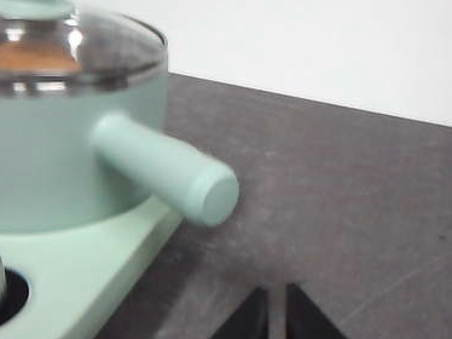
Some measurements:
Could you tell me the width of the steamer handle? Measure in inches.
1.2 inches

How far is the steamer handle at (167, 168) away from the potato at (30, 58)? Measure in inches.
3.6 inches

